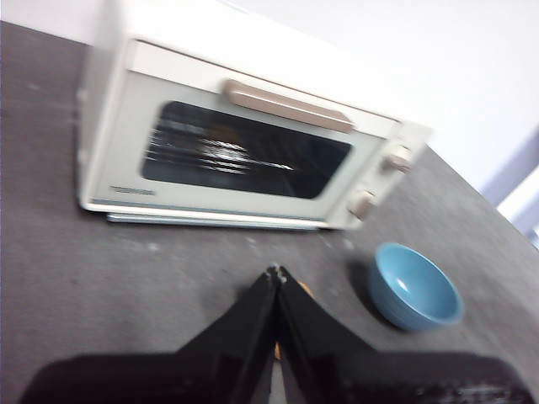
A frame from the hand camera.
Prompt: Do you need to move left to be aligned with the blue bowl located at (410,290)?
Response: no

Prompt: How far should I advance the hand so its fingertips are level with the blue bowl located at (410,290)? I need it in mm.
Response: I'd say 339 mm.

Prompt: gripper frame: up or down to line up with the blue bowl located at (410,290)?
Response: Move down.

